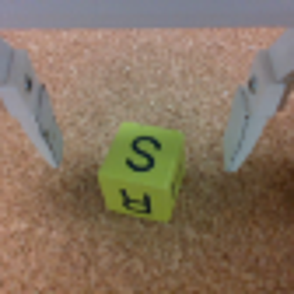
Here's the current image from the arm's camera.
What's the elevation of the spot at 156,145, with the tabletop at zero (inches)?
1.4 inches

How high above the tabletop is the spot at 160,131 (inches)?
1.4 inches

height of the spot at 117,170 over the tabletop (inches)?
1.4 inches

